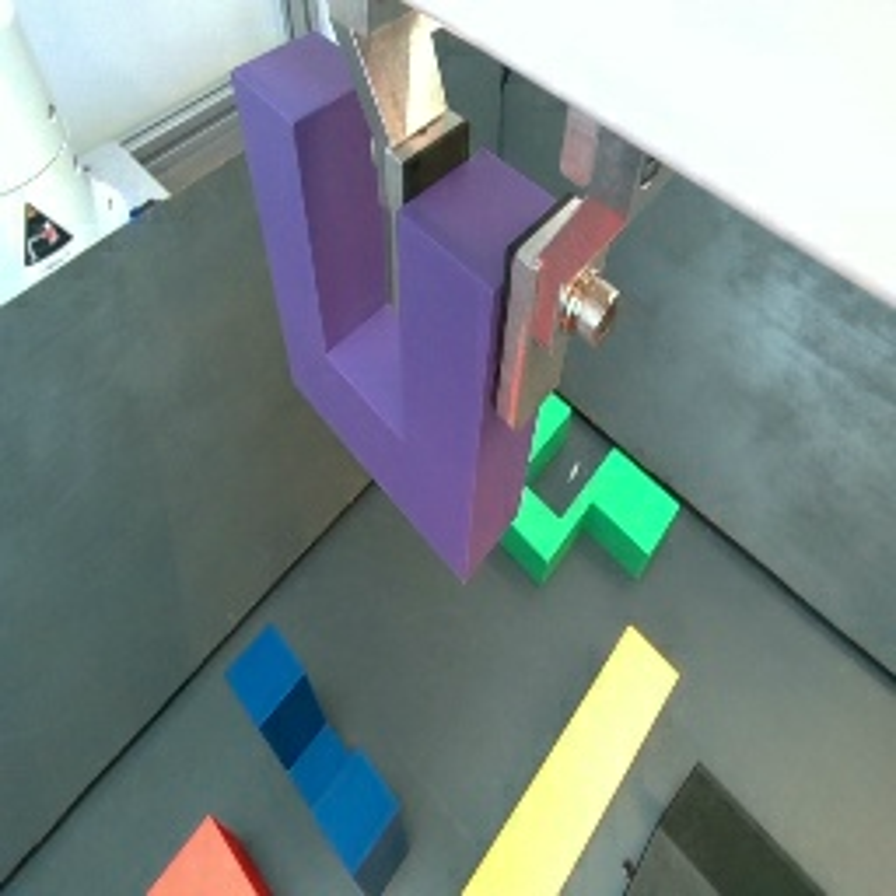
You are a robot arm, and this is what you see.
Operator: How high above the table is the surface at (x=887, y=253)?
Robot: 0.341m
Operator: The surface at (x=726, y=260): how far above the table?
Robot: 0.108m
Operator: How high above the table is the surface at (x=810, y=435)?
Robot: 0.067m
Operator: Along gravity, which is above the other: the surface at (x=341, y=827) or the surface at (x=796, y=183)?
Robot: the surface at (x=796, y=183)
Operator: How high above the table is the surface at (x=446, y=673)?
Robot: 0.000m
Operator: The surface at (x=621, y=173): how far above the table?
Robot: 0.318m
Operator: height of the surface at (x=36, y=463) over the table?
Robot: 0.114m
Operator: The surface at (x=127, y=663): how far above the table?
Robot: 0.032m
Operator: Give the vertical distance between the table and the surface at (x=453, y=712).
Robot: 0.000m
